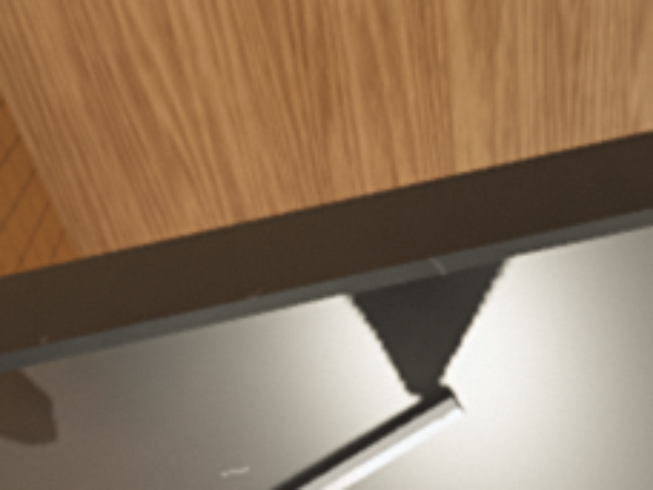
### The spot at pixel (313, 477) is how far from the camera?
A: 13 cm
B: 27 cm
A

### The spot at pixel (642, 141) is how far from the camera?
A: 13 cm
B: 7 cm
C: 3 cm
A

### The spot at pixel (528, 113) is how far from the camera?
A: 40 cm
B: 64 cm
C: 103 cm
C

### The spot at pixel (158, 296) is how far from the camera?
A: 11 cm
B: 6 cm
A

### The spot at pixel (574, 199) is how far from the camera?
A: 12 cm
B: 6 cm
A

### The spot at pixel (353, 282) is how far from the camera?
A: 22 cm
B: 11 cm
B

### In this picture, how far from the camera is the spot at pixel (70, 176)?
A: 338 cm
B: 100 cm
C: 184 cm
B

